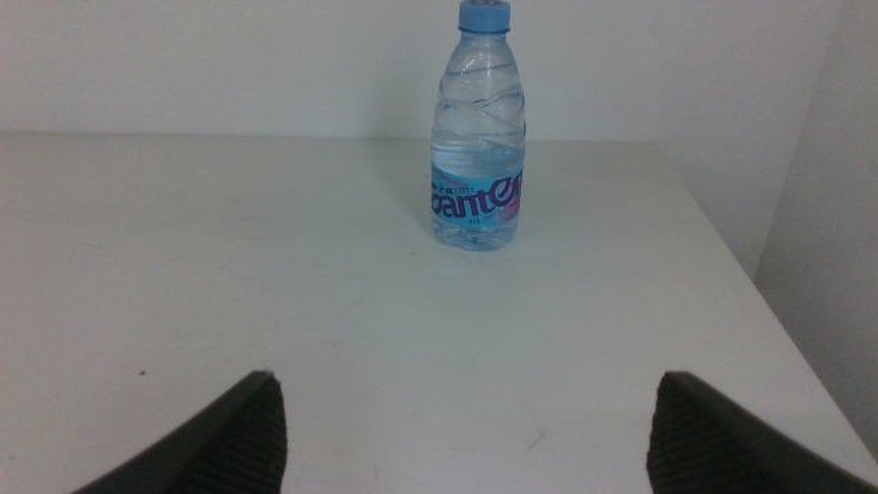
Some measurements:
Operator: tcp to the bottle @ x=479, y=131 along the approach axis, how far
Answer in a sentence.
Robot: Along the tool axis, the bottle @ x=479, y=131 sits beyond the tool tip by 30.9 cm.
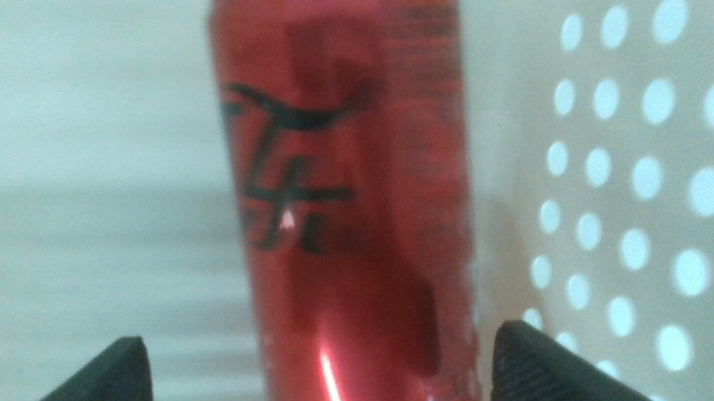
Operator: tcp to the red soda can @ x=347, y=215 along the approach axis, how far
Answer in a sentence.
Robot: Along the tool axis, the red soda can @ x=347, y=215 sits beyond the tool tip by 4.9 cm.
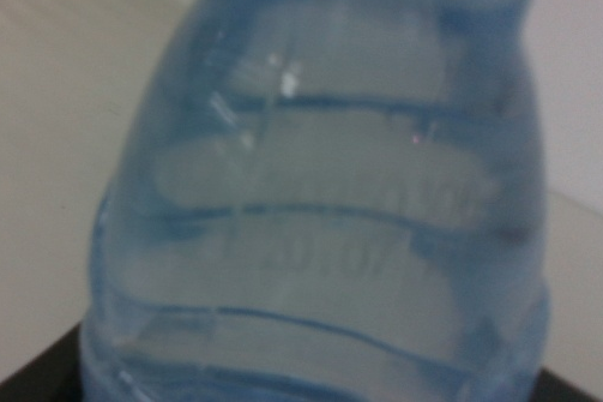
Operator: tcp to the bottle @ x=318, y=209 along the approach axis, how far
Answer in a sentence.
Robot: Along the tool axis, the bottle @ x=318, y=209 sits beyond the tool tip by 15.5 cm.
